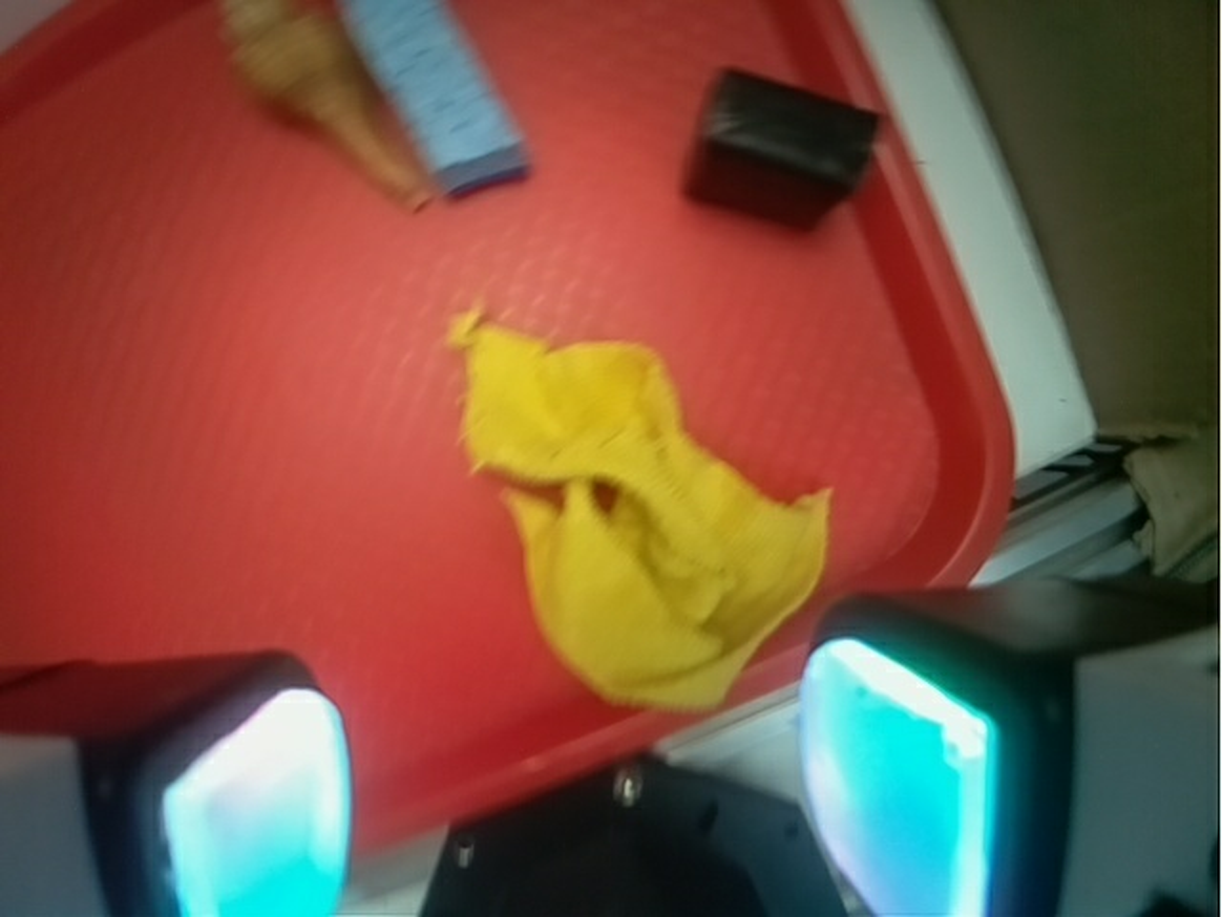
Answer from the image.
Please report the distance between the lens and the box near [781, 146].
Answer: 16.7 centimeters
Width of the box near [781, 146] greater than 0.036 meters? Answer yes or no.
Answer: yes
